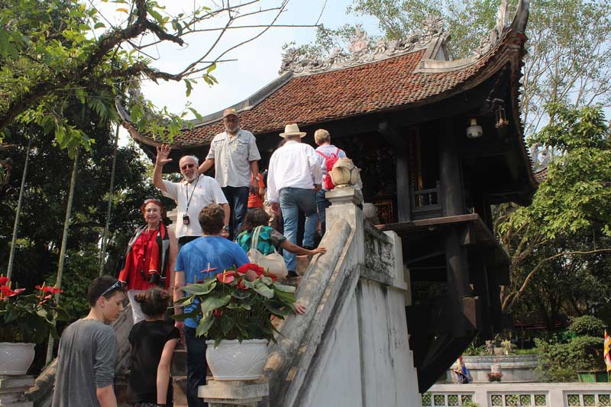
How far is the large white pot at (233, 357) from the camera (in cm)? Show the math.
Opposite edges: (206, 358), (267, 358)
Real span: about 34.2 cm
Span in pixels = 267 - 206 = 61 px
Focal length: about 560 px
Depth = focal length * real span / span in pixels = 560 * 34.2 / 61 = 314.0 cm
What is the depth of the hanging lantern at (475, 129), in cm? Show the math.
Opposite edges: (474, 118), (474, 138)
Real span: about 29.8 cm
Span in pixels = 138 - 118 = 20 px
Depth = focal length * real span / span in pixels = 560 * 29.8 / 20 = 834.4 cm
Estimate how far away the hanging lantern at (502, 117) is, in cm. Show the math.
Opposite edges: (500, 105), (498, 128)
Real span: about 31.3 cm
Span in pixels = sqrt((500 - 498)^2 + (128 - 105)^2) = 23 px
Depth = focal length * real span / span in pixels = 560 * 31.3 / 23 = 762.1 cm
